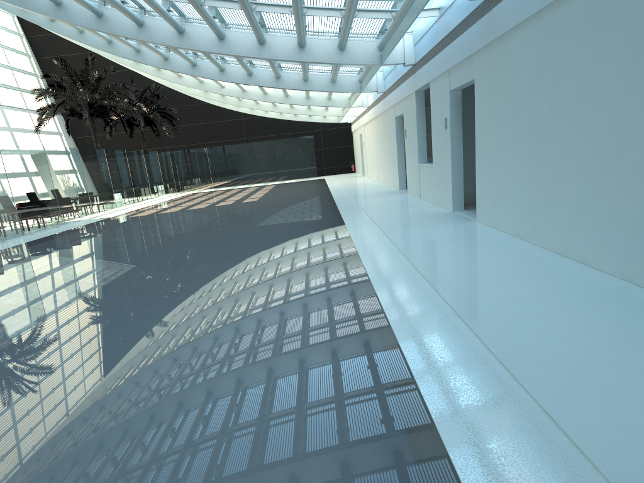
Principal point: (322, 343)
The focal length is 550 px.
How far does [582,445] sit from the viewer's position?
8.12 ft

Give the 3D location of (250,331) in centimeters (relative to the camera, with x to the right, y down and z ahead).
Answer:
(-63, -10, 485)

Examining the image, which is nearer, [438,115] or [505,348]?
[505,348]

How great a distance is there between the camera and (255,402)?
3.41 metres

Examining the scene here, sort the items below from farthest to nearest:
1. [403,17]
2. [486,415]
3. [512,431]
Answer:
1. [403,17]
2. [486,415]
3. [512,431]

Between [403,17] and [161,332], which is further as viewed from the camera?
[403,17]

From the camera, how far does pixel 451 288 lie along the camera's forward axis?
17.6 feet

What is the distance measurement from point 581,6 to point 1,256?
485 inches

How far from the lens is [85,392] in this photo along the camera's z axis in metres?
3.87

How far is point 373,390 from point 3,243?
1528cm

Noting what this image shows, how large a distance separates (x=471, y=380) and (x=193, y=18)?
13083 millimetres

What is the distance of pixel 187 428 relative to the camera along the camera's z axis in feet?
10.4

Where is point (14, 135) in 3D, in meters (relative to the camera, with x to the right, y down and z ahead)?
(-16.66, -11.26, 29.67)

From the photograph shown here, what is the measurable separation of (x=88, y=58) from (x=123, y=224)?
11.8 m

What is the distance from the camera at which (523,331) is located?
3988 millimetres

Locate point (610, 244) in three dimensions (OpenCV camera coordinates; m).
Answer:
(2.71, -0.93, 5.16)

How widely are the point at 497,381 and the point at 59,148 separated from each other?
21.0 m

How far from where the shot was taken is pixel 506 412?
2.89 m

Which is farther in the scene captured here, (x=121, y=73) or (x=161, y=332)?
(x=121, y=73)

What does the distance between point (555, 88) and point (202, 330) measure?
15.1 feet

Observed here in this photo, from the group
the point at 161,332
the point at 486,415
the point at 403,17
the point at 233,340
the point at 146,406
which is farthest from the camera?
the point at 403,17

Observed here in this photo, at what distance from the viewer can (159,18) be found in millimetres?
12907

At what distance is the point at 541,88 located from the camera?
249 inches
